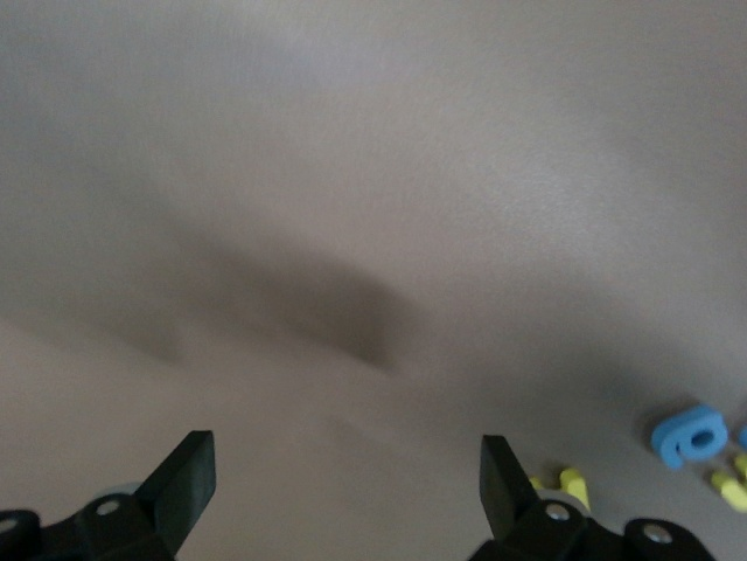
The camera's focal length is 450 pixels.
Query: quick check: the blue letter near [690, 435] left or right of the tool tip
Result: right
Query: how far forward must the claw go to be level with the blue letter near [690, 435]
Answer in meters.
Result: about 0.058 meters
